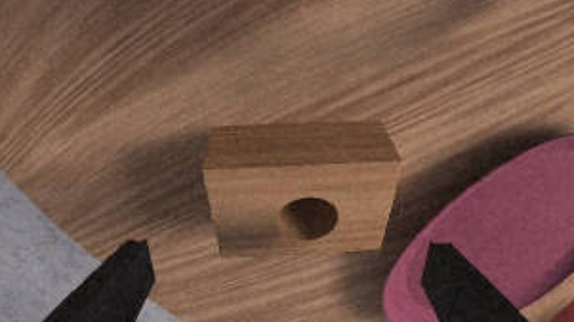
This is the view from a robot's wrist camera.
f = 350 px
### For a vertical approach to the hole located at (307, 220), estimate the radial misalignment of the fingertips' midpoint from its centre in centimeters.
About 1 cm

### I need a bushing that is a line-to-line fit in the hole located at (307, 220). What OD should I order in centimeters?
About 2 cm

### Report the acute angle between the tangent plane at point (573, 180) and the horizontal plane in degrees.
About 0°

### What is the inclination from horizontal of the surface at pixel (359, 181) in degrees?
About 0°

